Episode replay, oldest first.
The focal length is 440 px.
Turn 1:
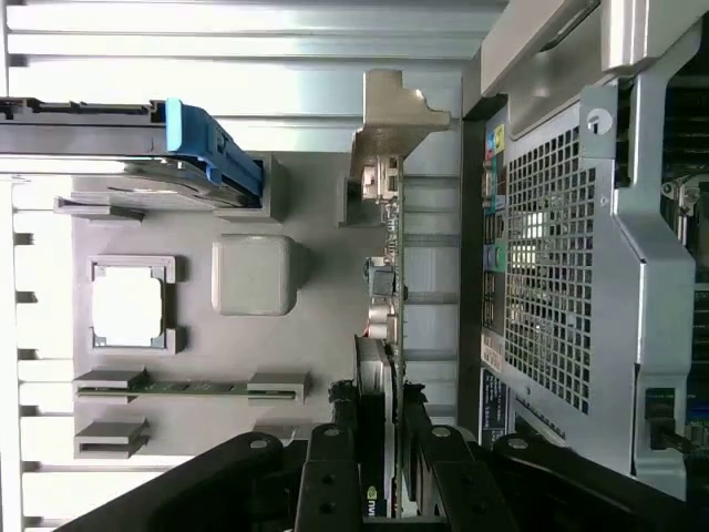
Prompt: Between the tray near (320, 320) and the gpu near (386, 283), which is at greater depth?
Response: the tray

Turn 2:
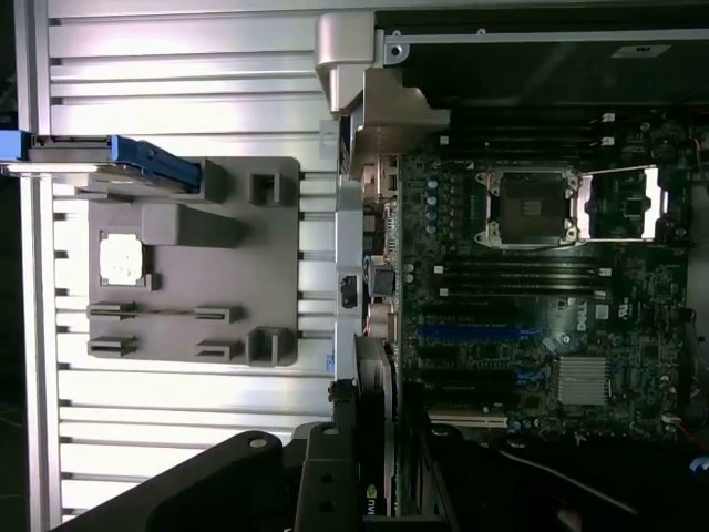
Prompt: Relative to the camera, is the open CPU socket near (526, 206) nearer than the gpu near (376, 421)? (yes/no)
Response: no

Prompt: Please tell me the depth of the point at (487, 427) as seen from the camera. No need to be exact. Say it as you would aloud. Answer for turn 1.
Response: twenty-nine centimetres

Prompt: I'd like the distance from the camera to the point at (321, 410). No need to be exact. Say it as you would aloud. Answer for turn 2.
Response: forty-four centimetres

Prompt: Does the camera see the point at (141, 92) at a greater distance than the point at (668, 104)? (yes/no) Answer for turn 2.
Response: yes

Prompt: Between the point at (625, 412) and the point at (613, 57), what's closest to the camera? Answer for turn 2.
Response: the point at (613, 57)

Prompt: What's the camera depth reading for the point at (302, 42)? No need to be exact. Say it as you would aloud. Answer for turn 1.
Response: twenty-nine centimetres

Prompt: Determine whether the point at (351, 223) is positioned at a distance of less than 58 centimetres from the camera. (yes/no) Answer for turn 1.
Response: yes

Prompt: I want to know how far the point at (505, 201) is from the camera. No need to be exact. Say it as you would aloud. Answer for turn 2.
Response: forty centimetres

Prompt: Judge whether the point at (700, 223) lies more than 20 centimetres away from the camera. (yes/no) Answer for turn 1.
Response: yes

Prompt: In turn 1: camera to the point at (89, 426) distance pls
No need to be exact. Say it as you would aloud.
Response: twenty-nine centimetres

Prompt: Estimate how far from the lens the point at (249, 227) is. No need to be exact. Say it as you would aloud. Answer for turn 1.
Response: twenty-nine centimetres

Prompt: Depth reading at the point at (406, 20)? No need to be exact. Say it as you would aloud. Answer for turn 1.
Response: twenty-nine centimetres

